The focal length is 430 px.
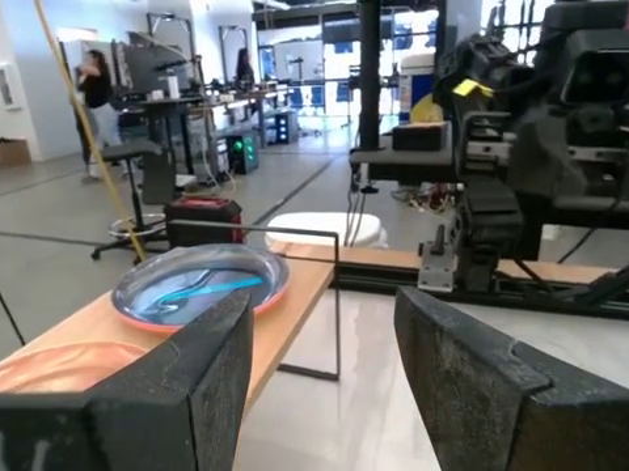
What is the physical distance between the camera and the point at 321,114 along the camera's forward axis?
5091 mm

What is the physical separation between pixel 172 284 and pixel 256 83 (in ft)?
16.214

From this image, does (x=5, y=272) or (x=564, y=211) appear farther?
(x=5, y=272)

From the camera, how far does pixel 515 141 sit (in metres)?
0.341

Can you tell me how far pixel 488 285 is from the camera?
63.8cm

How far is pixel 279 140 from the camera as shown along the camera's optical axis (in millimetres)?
5276

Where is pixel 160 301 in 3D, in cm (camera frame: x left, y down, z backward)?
(13.5, 5.8, -36.3)

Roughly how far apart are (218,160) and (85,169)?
1.991 meters

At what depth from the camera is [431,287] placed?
65.6cm

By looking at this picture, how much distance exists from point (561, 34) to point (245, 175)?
13.878 feet

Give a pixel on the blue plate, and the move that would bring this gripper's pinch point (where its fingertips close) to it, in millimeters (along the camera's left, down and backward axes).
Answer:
(197, 283), offset (113, 25, -282)

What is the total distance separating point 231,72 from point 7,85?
2.879 metres

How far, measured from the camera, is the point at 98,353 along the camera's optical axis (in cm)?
30.3

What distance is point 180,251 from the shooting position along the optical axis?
0.433 metres

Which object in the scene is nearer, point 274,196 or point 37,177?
point 274,196

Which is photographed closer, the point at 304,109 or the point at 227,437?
the point at 227,437

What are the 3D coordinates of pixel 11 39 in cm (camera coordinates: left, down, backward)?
(372.3, -240.6, -493.6)

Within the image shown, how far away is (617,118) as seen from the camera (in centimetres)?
33.4
